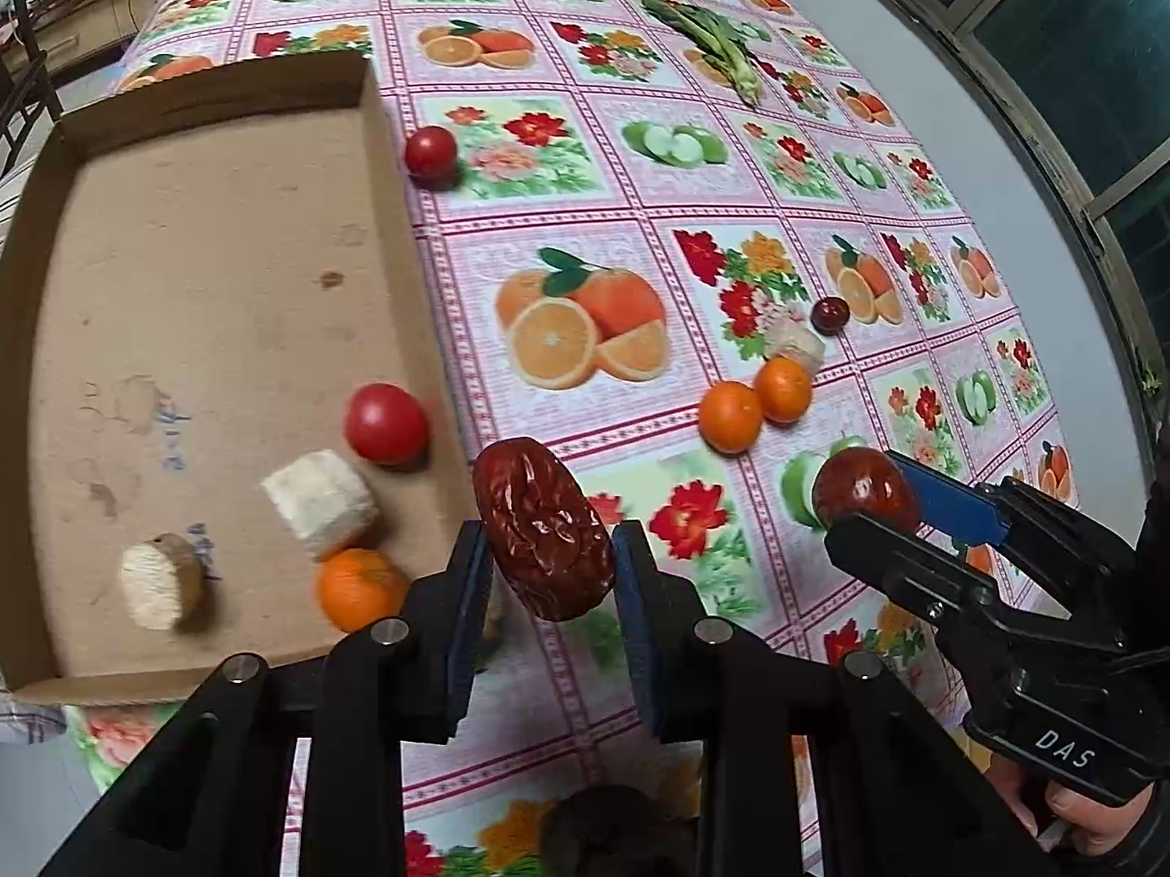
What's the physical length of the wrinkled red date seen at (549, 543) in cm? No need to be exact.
~5 cm
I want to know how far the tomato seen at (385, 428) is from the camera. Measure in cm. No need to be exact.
~18 cm
